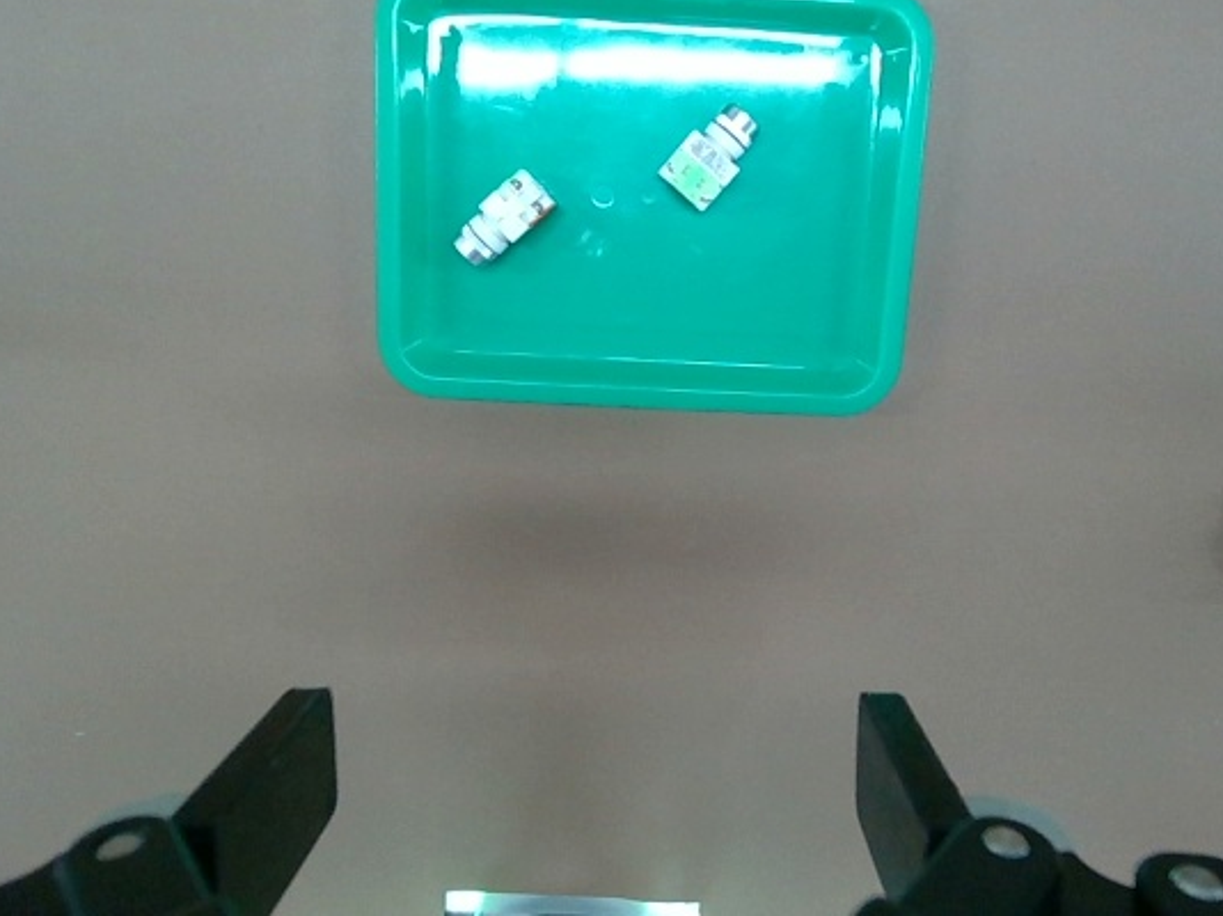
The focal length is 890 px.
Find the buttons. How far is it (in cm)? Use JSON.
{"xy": [505, 218], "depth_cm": 54.3}
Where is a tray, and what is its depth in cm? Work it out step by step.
Location: (832, 298)
Edge pixels: (377, 173), (916, 203)
Span in the image = sqrt((916 - 377)^2 + (203 - 173)^2) = 540 px
Physical span: about 33.2 cm
Distance = focal length * physical span / span in the image = 890 * 33.2 / 540 = 54.7 cm
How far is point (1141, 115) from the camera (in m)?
0.57
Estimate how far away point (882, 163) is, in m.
0.56
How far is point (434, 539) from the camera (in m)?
0.62
